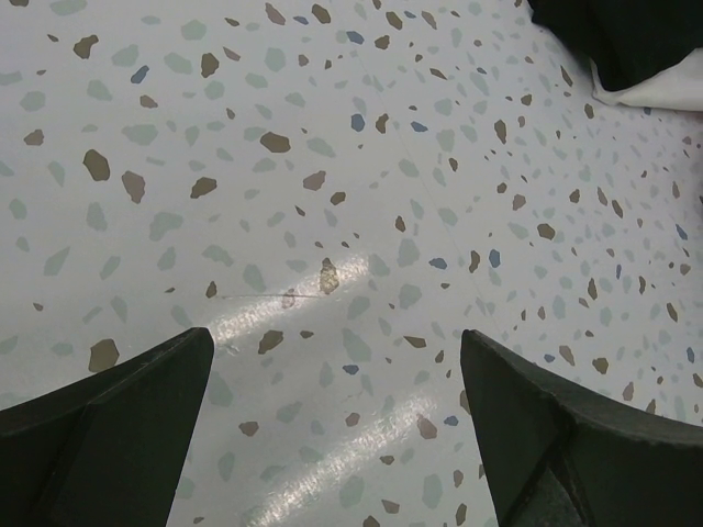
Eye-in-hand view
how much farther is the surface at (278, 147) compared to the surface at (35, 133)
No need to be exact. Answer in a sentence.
The range offset of the surface at (278, 147) beyond the surface at (35, 133) is 60 millimeters.
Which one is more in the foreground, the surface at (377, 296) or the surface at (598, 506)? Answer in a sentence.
Of the surface at (377, 296) and the surface at (598, 506), the shallower in depth is the surface at (598, 506).
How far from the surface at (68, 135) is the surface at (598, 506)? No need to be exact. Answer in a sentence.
The surface at (598, 506) and the surface at (68, 135) are 301 millimeters apart.
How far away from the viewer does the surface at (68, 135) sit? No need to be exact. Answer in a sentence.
Seen from the camera, the surface at (68, 135) lies at a depth of 250 millimeters.
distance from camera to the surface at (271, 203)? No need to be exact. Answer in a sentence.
From the lens, the surface at (271, 203) is about 290 millimeters away.
